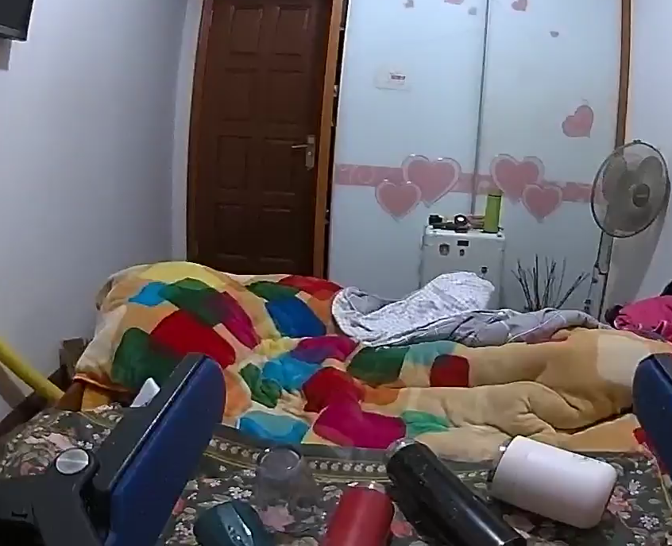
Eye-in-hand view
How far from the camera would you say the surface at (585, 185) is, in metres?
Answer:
approx. 2.292 m
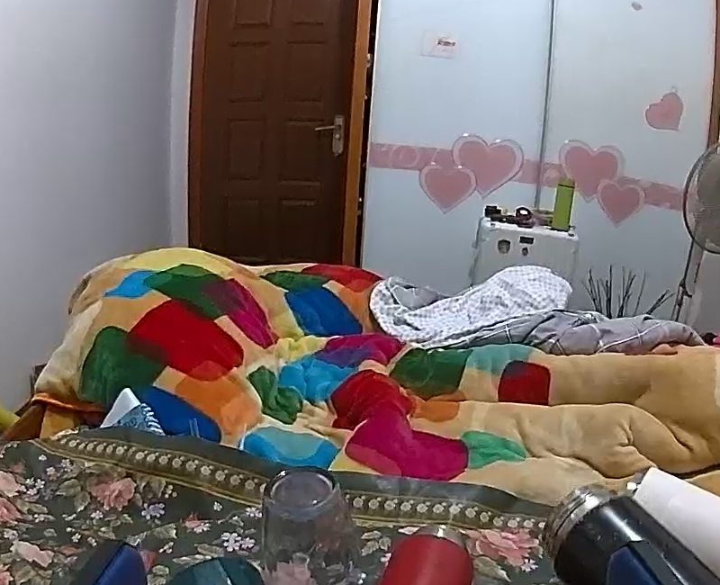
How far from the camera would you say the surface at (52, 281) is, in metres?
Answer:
approx. 1.802 m
